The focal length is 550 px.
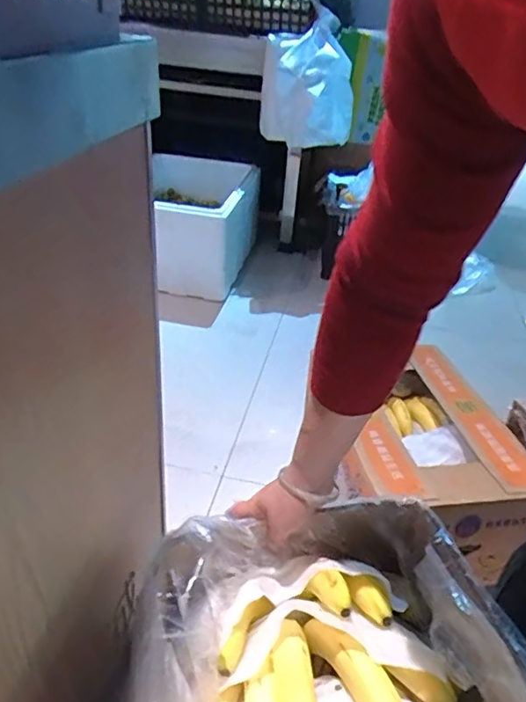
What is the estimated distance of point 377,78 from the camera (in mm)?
2099

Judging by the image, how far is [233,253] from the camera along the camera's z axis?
2189mm

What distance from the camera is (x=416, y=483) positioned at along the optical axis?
91.5 cm

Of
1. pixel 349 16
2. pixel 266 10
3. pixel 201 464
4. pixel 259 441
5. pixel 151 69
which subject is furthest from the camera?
pixel 349 16

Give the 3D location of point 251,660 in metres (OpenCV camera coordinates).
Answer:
(-0.011, 0.289, 0.509)

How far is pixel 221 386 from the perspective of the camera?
1527 mm

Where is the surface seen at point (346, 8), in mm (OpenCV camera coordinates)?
(311, -1282, 2047)

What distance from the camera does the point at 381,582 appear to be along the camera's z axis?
557 millimetres

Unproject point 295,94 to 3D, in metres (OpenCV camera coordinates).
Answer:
(0.099, -0.792, 1.691)

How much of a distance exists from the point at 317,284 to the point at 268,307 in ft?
0.783

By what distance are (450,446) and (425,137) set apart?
2.807ft

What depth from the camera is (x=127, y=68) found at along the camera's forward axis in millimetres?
398

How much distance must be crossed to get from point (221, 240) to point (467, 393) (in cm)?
132.4

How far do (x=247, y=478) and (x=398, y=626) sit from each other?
75.2cm

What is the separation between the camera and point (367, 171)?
78.99 inches

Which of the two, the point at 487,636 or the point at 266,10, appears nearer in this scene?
the point at 487,636

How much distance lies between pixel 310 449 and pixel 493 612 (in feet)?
0.715

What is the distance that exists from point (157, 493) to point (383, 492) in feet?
1.311

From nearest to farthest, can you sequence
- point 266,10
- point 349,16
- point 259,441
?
point 259,441 < point 266,10 < point 349,16

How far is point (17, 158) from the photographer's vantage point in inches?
12.38

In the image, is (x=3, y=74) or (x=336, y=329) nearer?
(x=3, y=74)

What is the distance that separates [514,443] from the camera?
0.992 meters

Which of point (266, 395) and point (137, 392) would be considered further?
point (266, 395)
